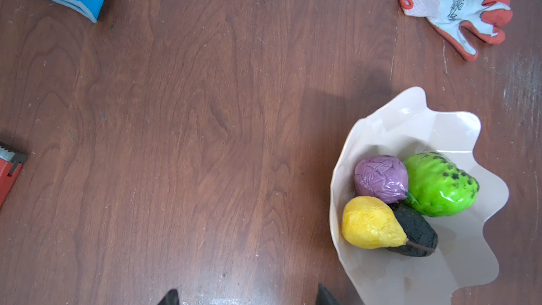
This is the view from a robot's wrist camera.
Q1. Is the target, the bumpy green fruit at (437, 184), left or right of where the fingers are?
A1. Right

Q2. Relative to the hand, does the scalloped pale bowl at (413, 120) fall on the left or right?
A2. Right

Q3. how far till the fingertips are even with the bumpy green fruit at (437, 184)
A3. 14.9 cm

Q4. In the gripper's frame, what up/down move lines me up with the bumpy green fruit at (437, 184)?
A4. Down: 3.4 cm

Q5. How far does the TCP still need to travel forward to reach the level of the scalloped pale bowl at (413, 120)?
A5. 22.2 cm

